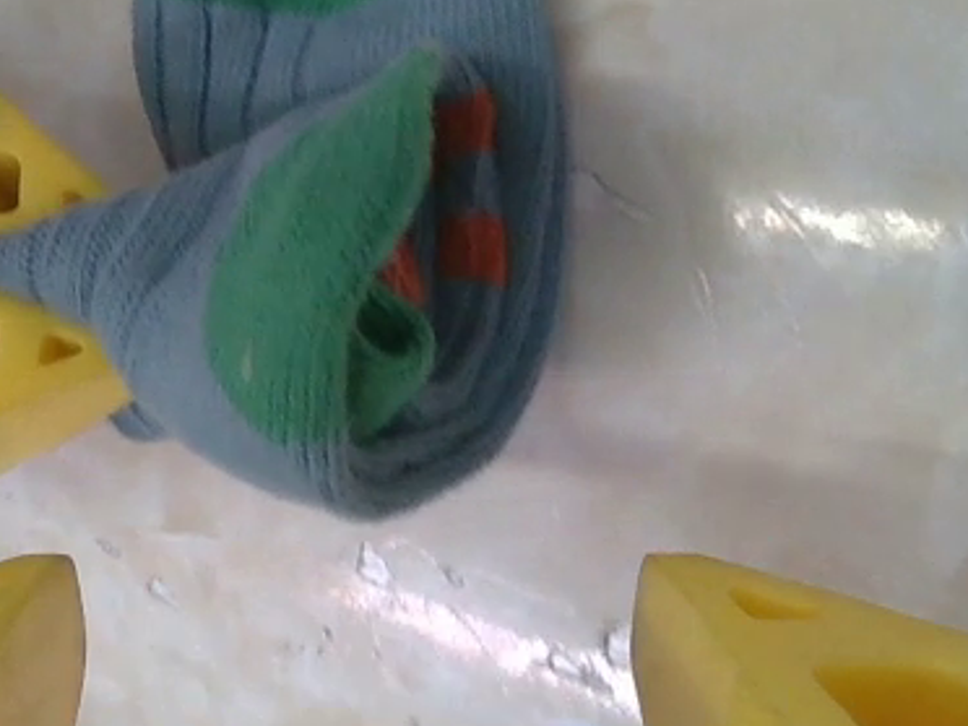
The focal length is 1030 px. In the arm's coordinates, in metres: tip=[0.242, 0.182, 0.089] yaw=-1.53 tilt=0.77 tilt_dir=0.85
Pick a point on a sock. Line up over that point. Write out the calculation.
Sock: at (243, 292)
Where the gripper would land: (650, 466)
Error right in the image ≈ -0.028 m
Error up in the image ≈ 0.028 m
Image right, in the arm's axes = (cos(yaw), sin(yaw)) = (cos(-1.53), sin(-1.53)) = (0.041, -0.999)
Image up, in the arm's axes = (-sin(yaw), cos(yaw)) = (0.999, 0.041)
Move = error right * image right + error up * image up = -0.028 * (0.041, -0.999) + 0.028 * (0.999, 0.041) = (0.027, 0.029) m
Goal = tip + move = (0.242, 0.182) + (0.027, 0.029) = (0.269, 0.211) m
Distance to move = sqrt(0.027^2 + 0.029^2) = 0.040 m
Already lined up (within 0.02 m)? 0.040 >= 0.02, so no
